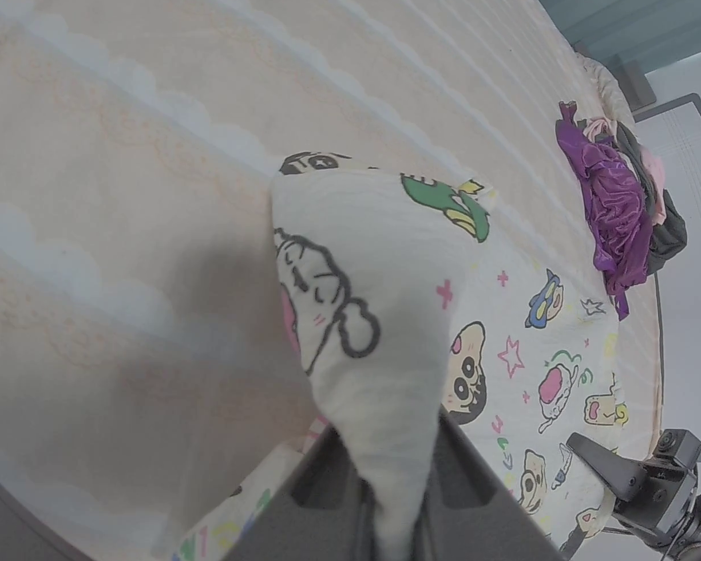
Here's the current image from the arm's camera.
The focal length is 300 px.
which is nearer, the spot at column 479, row 99 or the spot at column 652, row 103 spot at column 479, row 99
Depth check: is the spot at column 159, row 17 in front of the spot at column 440, row 118 from the camera's point of view? (Y/N) Y.
Any idea how far the spot at column 621, row 59 is from the spot at column 622, row 12 in cm? 31.9
Camera distance of the spot at column 622, row 12 in cm? 65.1
